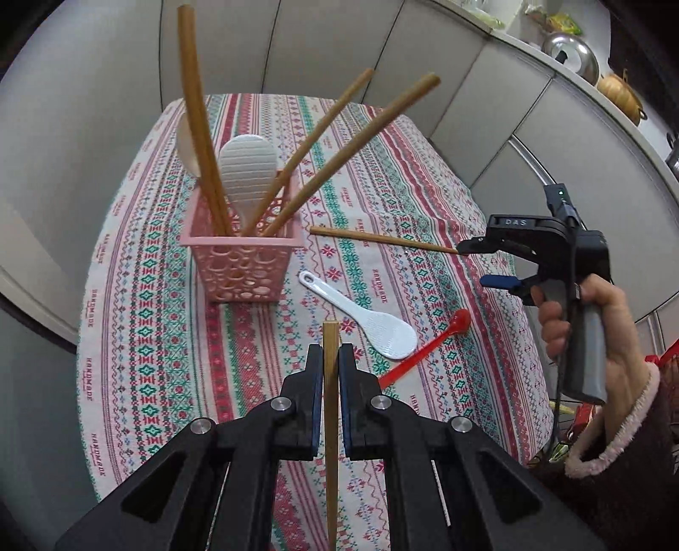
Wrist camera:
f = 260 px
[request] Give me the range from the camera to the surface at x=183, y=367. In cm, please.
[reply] 19.3
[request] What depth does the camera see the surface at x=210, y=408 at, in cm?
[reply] 18.4
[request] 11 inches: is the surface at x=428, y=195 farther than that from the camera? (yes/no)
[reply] Yes.
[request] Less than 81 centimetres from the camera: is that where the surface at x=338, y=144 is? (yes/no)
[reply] Yes.
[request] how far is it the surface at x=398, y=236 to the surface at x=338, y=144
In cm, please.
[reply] 21.6
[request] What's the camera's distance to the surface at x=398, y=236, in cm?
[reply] 33.1
